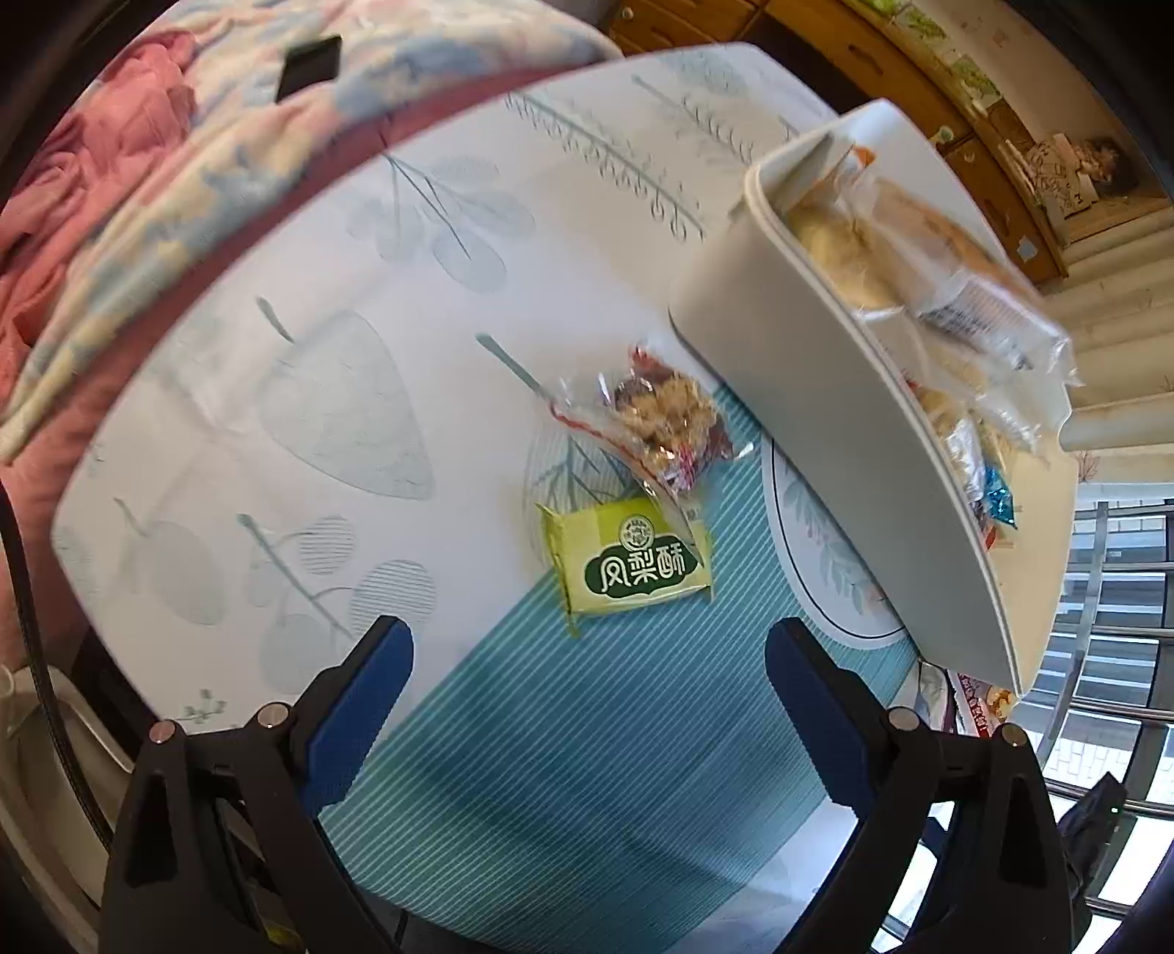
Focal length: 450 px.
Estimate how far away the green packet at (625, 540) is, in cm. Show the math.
Actual span: about 3.9 cm
Edge pixels: (621, 500), (633, 608)
Span in the image = sqrt((633 - 621)^2 + (608 - 500)^2) = 109 px
Depth = focal length * actual span / span in the image = 450 * 3.9 / 109 = 16.1 cm
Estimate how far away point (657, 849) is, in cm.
17.3
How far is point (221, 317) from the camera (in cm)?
13.8
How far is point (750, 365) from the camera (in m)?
0.167
